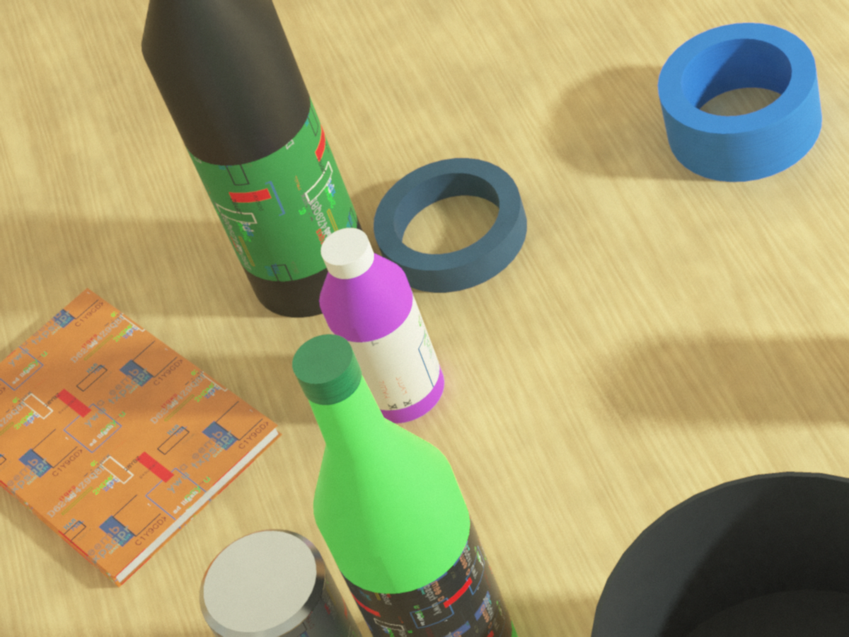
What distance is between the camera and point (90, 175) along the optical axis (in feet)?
4.966

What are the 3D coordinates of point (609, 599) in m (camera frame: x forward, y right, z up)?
(1.034, 0.098, -0.149)

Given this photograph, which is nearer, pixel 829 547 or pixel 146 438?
pixel 829 547

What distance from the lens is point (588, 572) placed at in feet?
3.860

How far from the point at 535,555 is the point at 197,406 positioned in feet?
0.883

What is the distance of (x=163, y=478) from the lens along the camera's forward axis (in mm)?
1288

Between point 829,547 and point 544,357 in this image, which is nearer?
point 829,547

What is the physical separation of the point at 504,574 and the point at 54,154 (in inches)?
22.25

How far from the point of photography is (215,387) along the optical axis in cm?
132.8

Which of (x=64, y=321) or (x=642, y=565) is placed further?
(x=64, y=321)

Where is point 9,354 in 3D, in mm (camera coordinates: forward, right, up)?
(1395, -296, -26)

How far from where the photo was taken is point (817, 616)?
3.661 feet

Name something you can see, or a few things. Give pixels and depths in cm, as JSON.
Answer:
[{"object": "bottle", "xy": [380, 326], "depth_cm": 121.2}]

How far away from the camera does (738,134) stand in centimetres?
131.2

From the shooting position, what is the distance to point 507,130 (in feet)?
4.707

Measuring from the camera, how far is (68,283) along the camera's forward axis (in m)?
1.443

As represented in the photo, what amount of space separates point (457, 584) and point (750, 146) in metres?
0.436

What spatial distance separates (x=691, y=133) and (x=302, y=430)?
1.089 ft
